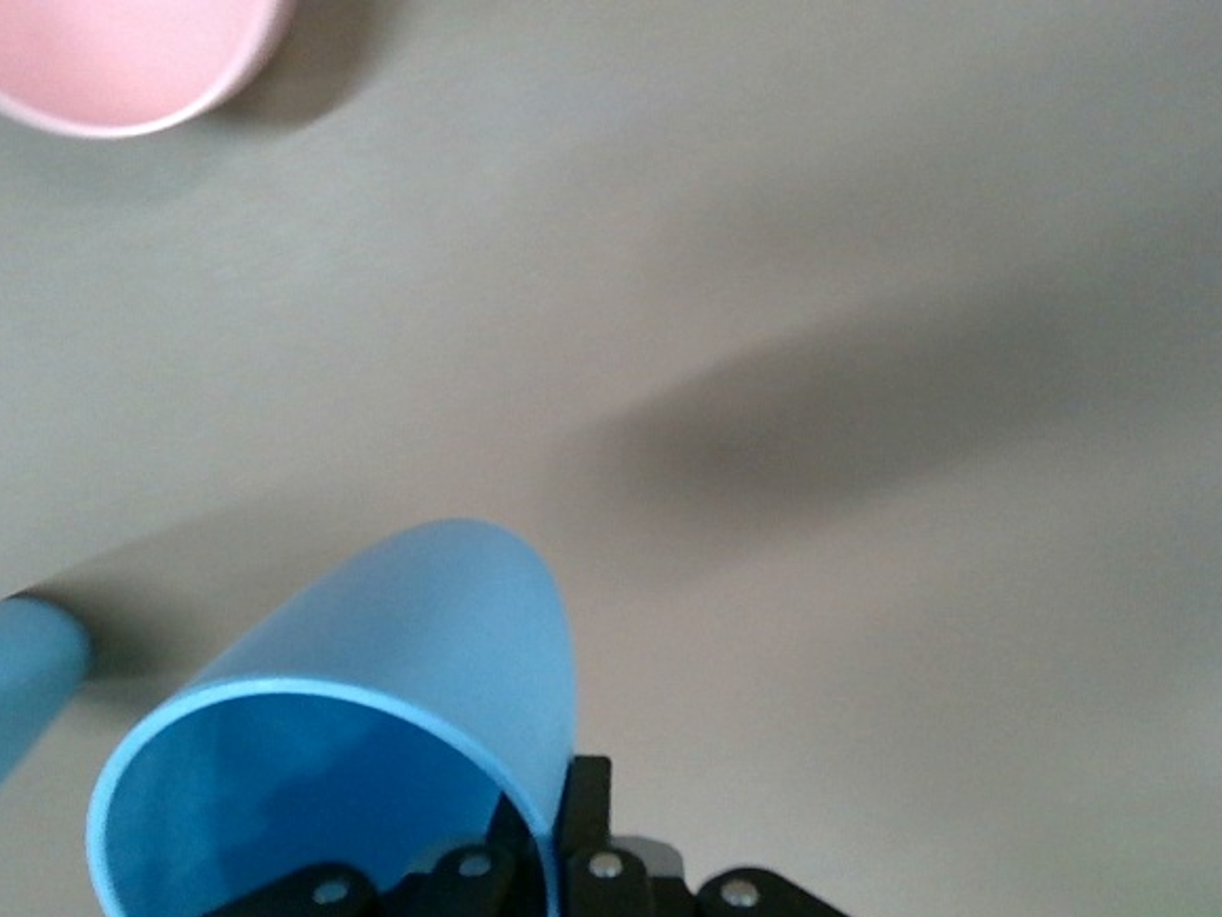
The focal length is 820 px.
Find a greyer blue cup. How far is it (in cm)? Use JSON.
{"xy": [363, 732], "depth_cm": 20.7}
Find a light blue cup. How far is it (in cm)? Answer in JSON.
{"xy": [15, 654], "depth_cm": 36.6}
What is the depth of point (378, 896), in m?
0.114
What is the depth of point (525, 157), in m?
0.312
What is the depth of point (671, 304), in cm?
33.3
